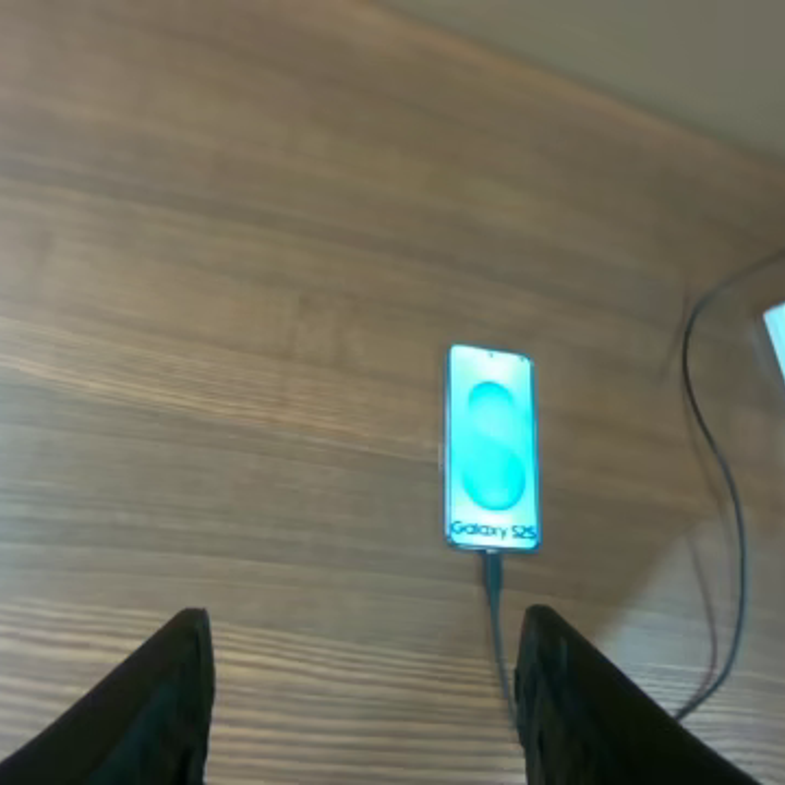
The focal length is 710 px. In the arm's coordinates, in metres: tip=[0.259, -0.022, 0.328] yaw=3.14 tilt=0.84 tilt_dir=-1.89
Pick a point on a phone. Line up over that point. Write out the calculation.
Phone: at (491, 424)
Where the gripper would land: (168, 636)
Error right in the picture: about 0.212 m
Error up in the picture: about 0.146 m
Picture right, in the arm's axes = (cos(yaw), sin(yaw)) = (cos(3.14), sin(3.14)) = (-1.000, 0.002)
Picture up, in the arm's axes = (-sin(yaw), cos(yaw)) = (-0.002, -1.000)
Move = error right * picture right + error up * picture up = 0.212 * (-1.000, 0.002) + 0.146 * (-0.002, -1.000) = (-0.212, -0.146) m
Goal = tip + move = (0.259, -0.022) + (-0.212, -0.146) = (0.047, -0.168) m
Length of the move = sqrt((-0.212)^2 + (-0.146)^2) = 0.257 m
Lined up already (within 0.02 m)? 0.257 >= 0.02, so no
